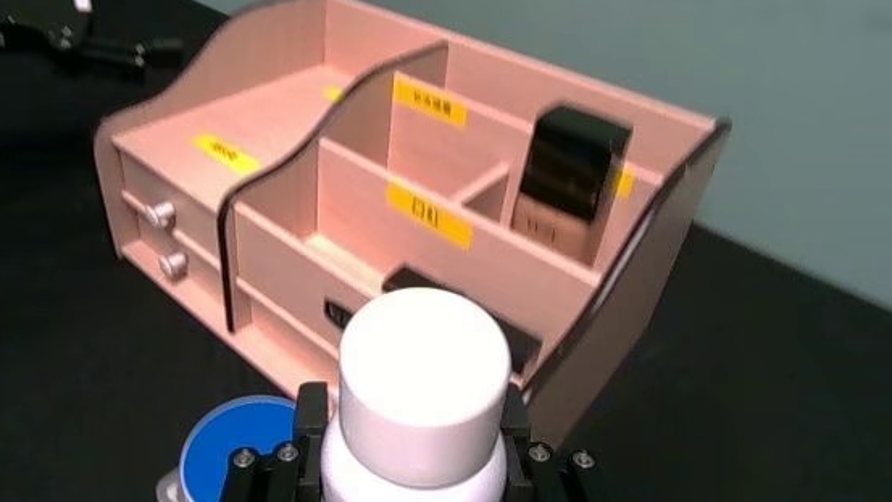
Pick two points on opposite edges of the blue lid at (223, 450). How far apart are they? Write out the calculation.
True size ~ 4.8 cm
Edges: (184, 491), (276, 397)
Size in pixels = sqrt((276 - 184)**2 + (491 - 397)**2) = 132 px
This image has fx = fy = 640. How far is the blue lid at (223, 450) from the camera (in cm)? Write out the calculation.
Depth = focal length * true size / size in pixels = 640 * 4.8 / 132 = 23.3 cm
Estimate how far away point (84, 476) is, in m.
0.28
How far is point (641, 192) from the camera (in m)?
0.29
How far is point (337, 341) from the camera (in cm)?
28.9
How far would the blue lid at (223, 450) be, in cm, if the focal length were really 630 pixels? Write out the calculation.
Depth = focal length * true size / size in pixels = 630 * 4.8 / 132 = 22.9 cm
